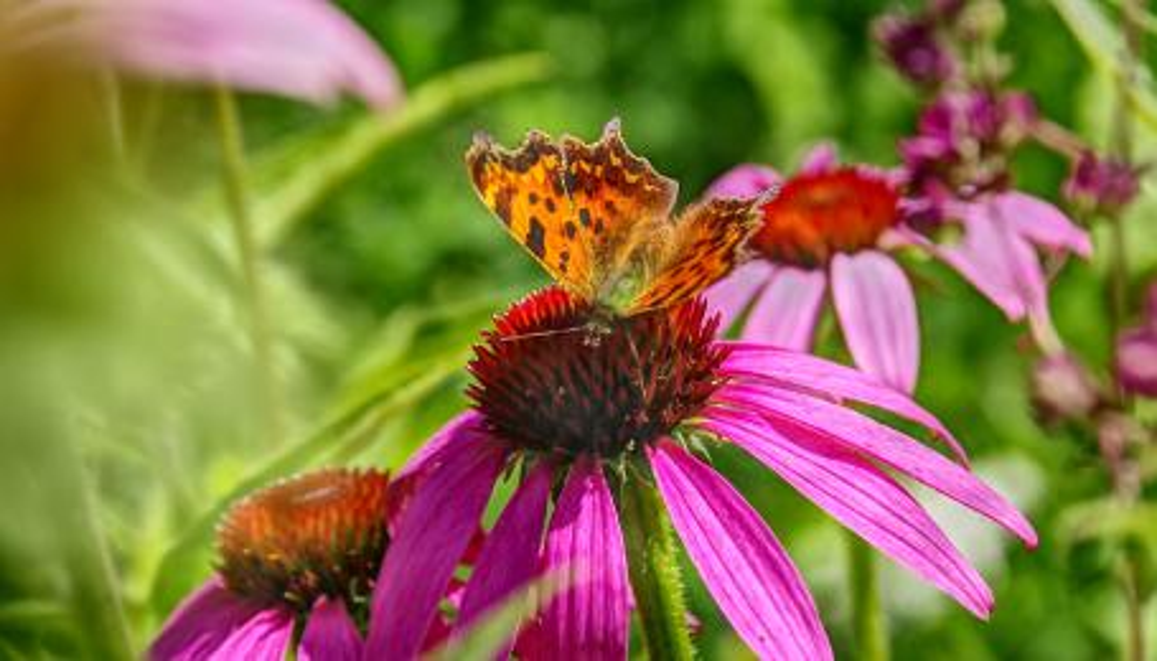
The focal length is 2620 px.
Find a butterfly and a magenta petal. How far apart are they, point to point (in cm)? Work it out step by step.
Butterfly: pixel (609, 219), depth ≈ 36.6 cm
Magenta petal: pixel (883, 451), depth ≈ 35.0 cm
Difference across the image ≈ 4.8 cm
Depth difference = 36.6 − 35.0 = 1.6 cm
Straight-line distance = √(difference across the image² + depth difference²) = √(4.8² + 1.6²) = 5.1 cm
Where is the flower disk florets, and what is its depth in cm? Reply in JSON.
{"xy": [593, 374], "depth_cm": 36.8}
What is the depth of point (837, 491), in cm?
34.8
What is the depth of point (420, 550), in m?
0.348
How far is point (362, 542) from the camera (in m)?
0.395
